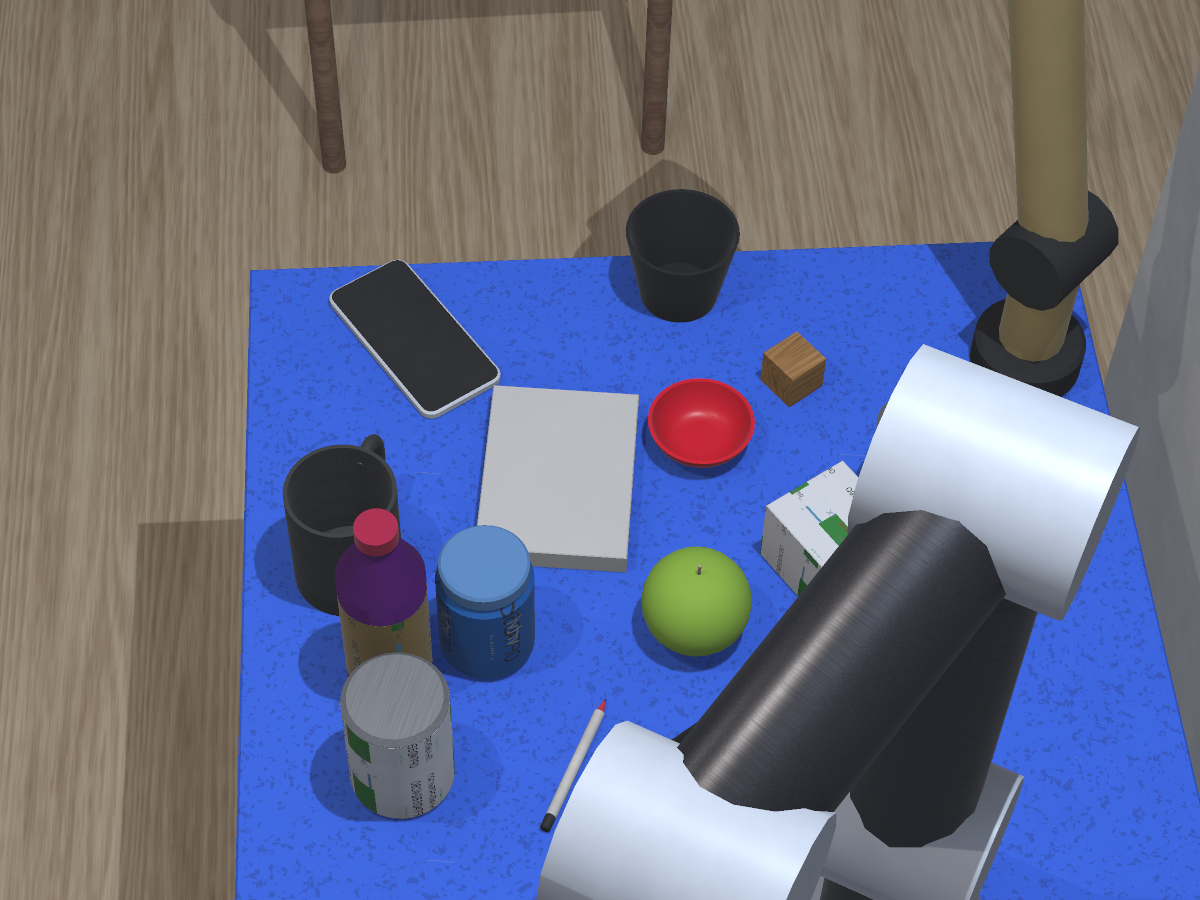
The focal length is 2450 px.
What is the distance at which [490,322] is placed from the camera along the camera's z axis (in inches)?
78.00

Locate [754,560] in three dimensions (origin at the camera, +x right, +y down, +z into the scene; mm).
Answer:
(117, 84, 1850)

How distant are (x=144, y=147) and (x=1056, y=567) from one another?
6.308 feet

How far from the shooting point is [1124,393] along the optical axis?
216.4cm

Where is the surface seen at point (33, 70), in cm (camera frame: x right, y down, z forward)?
(-69.1, -46.3, 298.4)

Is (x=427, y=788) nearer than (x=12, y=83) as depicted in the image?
Yes

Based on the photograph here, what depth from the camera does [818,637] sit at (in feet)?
3.961

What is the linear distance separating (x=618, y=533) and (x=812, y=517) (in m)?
0.149

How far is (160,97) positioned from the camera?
2961 mm

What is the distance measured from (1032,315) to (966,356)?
0.330 feet

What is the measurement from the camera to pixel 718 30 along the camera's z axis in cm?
304.4

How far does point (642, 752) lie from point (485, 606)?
50.5 centimetres

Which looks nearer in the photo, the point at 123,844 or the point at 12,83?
the point at 123,844

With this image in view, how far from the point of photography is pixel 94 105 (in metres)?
2.951

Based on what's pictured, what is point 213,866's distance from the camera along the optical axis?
7.750 ft

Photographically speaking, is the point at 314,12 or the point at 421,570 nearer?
the point at 421,570

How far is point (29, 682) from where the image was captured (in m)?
2.479
